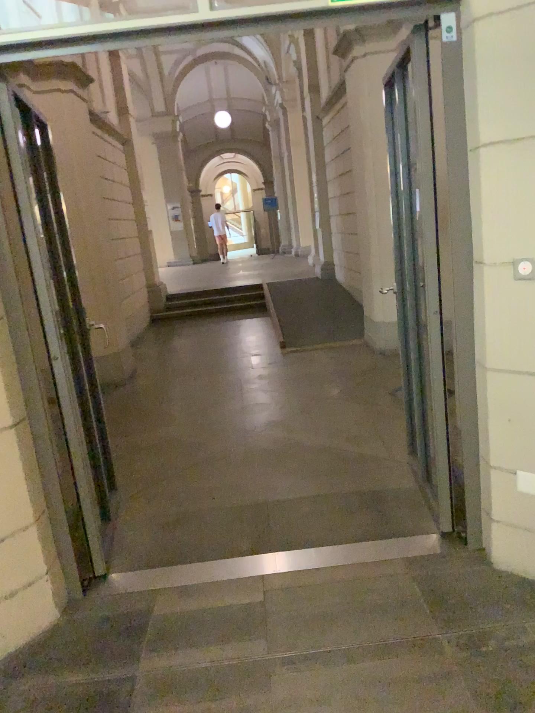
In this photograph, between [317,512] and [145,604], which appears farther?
[317,512]

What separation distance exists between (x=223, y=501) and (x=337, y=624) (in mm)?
1188

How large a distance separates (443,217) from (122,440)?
2966 mm

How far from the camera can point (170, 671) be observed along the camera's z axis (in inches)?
80.2

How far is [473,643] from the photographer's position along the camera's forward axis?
6.58ft

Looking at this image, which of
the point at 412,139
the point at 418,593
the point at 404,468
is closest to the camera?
the point at 418,593

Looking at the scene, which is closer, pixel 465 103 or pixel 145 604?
pixel 465 103

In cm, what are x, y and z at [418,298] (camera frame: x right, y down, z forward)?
(66, -25, 264)

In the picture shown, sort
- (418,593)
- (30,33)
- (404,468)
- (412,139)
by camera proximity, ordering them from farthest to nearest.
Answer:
(404,468)
(412,139)
(418,593)
(30,33)

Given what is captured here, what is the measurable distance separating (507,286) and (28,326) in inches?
71.0

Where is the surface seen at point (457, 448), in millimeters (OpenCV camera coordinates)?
(795, 397, 2506)

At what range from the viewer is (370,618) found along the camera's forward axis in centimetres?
219

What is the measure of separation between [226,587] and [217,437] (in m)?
1.80

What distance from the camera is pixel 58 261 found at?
2656mm

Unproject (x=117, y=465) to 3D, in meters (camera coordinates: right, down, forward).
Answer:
(-0.99, 0.72, 3.88)

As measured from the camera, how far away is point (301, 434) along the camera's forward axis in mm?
4117

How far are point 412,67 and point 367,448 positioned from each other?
87.9 inches

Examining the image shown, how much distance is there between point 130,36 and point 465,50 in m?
1.16

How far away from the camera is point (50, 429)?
2402 millimetres

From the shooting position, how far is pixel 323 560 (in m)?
2.57

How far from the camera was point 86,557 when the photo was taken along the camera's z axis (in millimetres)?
2562

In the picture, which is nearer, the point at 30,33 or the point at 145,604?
the point at 30,33

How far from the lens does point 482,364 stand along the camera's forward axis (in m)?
2.24
